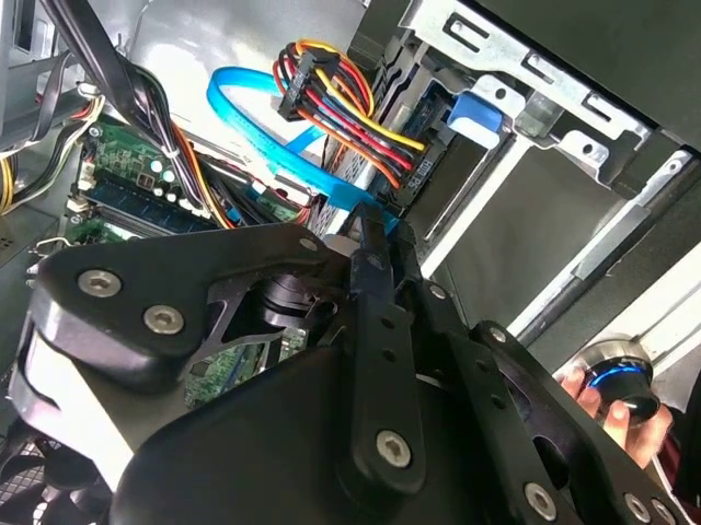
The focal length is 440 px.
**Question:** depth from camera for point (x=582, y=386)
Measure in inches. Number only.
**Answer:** 15.5

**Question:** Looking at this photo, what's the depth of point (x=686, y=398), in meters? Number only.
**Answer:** 0.618

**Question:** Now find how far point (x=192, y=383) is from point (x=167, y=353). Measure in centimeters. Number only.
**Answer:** 37.7

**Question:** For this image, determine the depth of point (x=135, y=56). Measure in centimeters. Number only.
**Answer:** 27.2

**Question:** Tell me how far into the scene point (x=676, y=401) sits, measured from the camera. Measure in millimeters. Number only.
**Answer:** 626

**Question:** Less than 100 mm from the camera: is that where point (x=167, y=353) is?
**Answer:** yep

